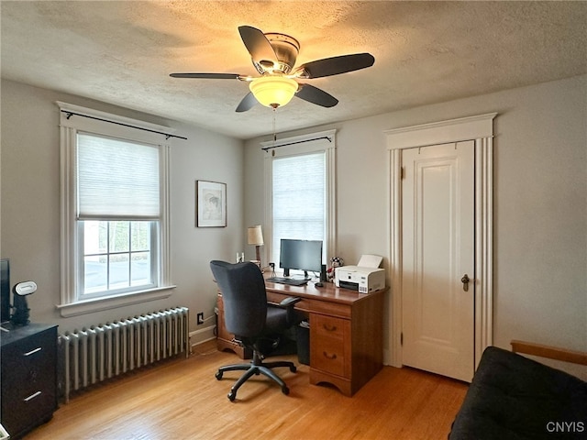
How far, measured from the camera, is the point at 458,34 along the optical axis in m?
1.83

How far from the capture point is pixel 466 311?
2824mm

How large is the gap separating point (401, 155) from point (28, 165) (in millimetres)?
3136

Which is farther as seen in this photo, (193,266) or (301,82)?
(193,266)

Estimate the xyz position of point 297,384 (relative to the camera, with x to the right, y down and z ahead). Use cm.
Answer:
(4, 143, 285)

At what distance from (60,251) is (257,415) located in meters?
2.04

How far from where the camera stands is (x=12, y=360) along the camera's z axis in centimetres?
206

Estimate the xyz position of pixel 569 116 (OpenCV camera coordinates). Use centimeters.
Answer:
(202, -76, 241)

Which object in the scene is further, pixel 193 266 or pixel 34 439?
pixel 193 266

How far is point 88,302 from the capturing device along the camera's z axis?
9.29 feet

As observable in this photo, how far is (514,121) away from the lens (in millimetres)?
2619

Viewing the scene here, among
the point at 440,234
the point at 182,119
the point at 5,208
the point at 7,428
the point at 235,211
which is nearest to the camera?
the point at 7,428

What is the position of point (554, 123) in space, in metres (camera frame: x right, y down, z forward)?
(1.95, -0.72, 2.46)

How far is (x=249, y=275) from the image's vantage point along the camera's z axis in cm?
257

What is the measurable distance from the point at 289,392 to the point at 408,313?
131 cm

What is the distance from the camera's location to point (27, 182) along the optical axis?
8.30 ft

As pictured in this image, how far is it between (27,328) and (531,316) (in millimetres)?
3703

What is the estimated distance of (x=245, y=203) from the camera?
173 inches

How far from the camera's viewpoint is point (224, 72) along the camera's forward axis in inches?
91.4

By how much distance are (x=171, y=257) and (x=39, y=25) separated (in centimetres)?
226

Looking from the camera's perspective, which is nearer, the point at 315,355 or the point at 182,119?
the point at 315,355

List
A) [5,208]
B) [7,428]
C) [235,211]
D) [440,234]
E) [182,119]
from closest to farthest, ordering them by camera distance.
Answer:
1. [7,428]
2. [5,208]
3. [440,234]
4. [182,119]
5. [235,211]

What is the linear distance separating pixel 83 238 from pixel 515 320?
12.0ft
